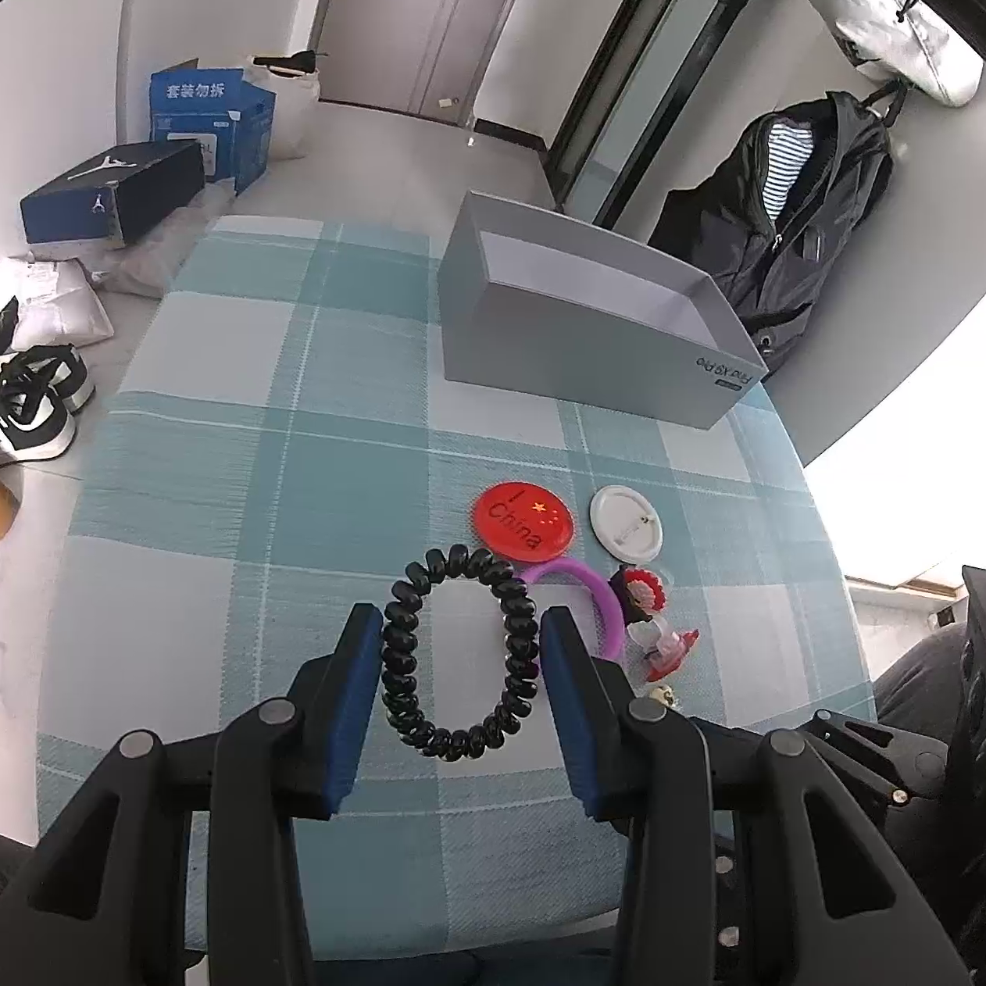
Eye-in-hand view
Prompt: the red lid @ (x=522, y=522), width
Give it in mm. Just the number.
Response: 44

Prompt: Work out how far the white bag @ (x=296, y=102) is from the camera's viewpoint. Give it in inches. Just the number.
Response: 39.1

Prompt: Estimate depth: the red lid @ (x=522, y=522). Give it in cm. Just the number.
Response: 20.0

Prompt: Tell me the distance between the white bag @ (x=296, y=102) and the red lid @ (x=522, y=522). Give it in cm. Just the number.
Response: 151.7

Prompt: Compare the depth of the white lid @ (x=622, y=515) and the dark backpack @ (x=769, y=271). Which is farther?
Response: dark backpack

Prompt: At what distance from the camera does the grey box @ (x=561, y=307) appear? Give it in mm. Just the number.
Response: 200

